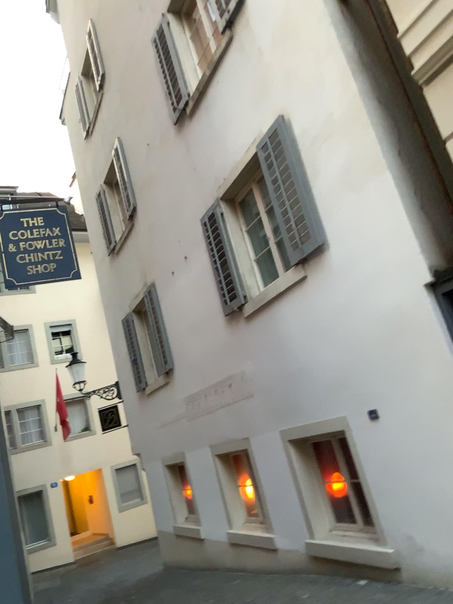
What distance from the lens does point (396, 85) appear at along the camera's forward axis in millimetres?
4332

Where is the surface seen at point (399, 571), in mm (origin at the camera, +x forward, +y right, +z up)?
(4215, 1462, -2321)

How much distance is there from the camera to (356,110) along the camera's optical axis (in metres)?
4.10

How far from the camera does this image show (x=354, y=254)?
4297 mm

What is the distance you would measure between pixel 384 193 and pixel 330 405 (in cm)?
205

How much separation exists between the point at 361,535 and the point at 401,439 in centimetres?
130

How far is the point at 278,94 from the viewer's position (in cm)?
492

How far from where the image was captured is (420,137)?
409 cm

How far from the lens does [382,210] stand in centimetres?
397

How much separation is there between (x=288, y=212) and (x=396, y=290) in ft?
4.84

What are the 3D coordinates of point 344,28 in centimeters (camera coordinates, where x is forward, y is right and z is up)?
(433, 103, 232)

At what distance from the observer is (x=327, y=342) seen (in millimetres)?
4695

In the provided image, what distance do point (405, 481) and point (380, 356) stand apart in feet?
3.35

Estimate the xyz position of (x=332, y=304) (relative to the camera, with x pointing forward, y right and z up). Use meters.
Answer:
(4.59, 0.99, -0.08)

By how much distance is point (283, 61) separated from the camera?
4.81 meters

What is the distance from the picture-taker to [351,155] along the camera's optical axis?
4195 mm
